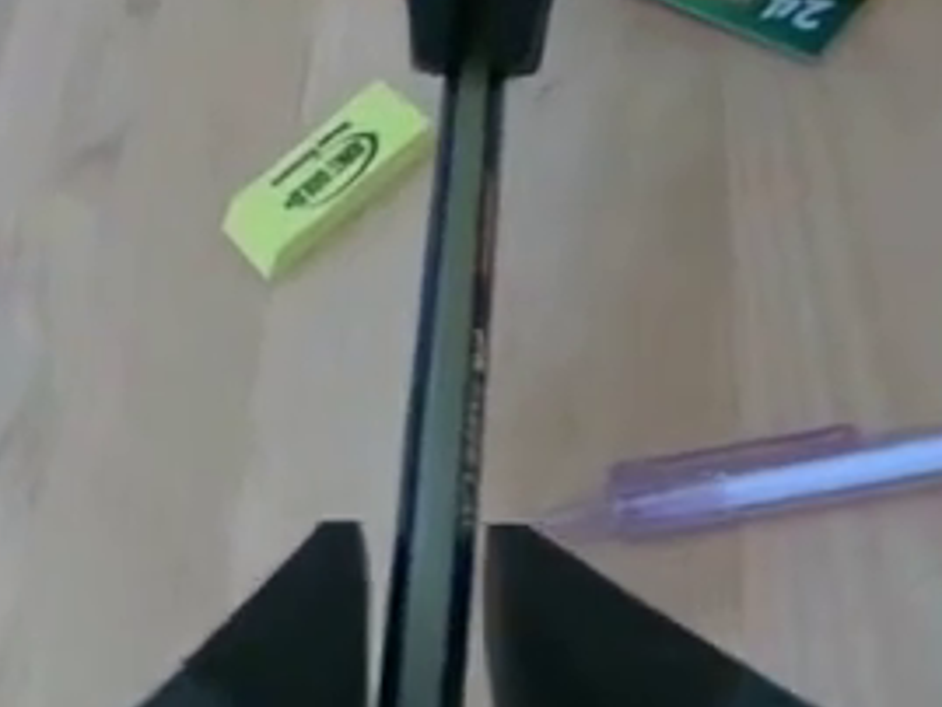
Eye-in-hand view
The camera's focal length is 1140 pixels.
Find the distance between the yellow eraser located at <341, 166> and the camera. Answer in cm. It's 24.8 centimeters away.
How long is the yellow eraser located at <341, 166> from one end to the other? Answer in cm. Best guess, 4.8 centimeters.
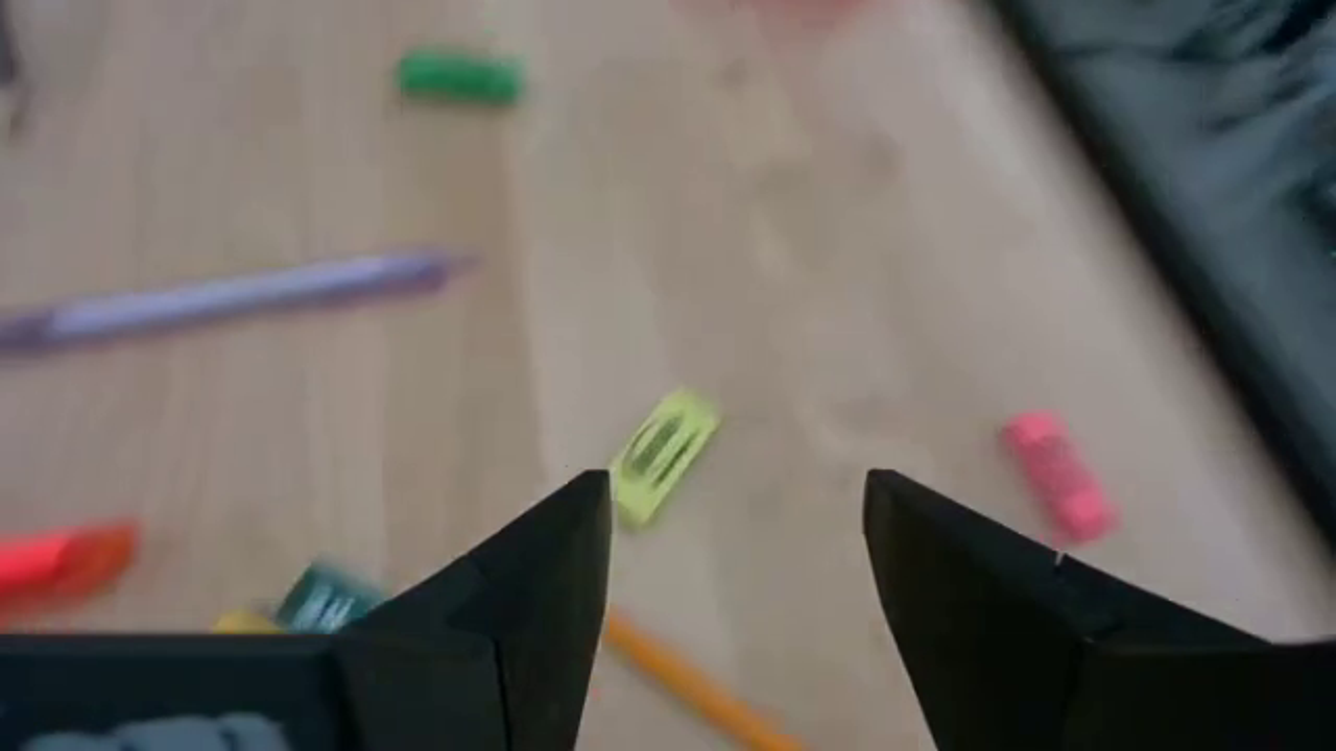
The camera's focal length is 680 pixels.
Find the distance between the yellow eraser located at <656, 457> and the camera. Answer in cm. It's 21.4 centimeters away.
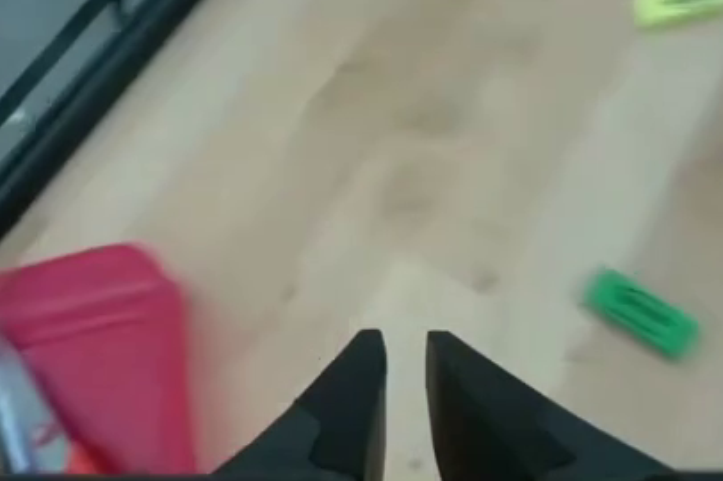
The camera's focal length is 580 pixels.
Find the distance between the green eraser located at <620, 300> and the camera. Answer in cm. It's 25.8 centimeters away.
